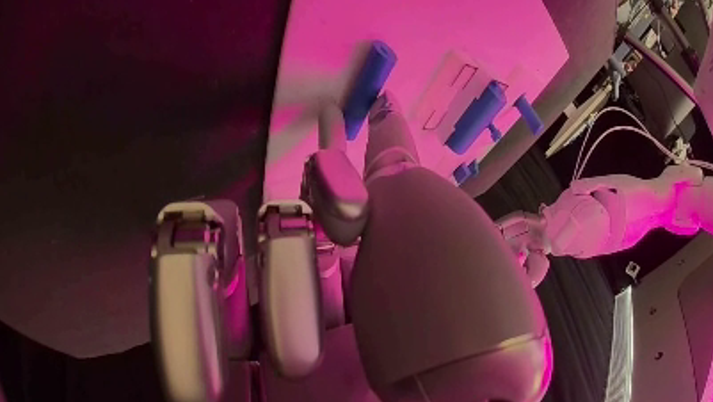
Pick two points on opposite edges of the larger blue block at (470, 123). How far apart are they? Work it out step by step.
Physical span ≈ 6.4 cm
Endpoints: (450, 146), (504, 87)
Span in the image = √((504 - 450)² + (146 - 87)²) = 80 px
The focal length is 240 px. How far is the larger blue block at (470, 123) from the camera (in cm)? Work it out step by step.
Depth = focal length × physical span / span in the image = 240 × 6.4 / 80 = 19.2 cm
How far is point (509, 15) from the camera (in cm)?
15.4
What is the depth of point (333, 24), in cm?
9.9
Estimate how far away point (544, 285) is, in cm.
123.4
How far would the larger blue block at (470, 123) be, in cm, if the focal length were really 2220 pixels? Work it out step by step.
Depth = focal length × physical span / span in the image = 2220 × 6.4 / 80 = 177.6 cm
